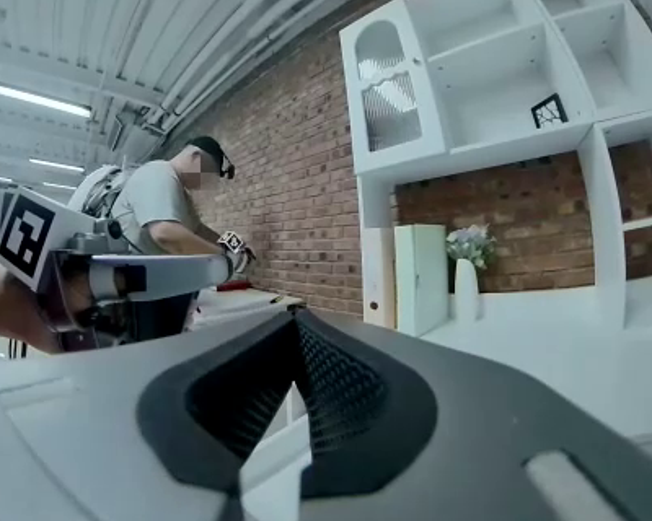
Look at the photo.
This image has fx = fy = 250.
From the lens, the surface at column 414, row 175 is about 0.84 m away.
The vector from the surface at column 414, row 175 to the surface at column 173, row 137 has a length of 3.29 m.
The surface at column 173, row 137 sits 2.68 m from the camera.
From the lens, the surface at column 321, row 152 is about 1.24 m away.
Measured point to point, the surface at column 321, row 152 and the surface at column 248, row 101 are 0.97 m apart.
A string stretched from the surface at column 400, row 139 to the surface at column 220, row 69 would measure 1.77 m.
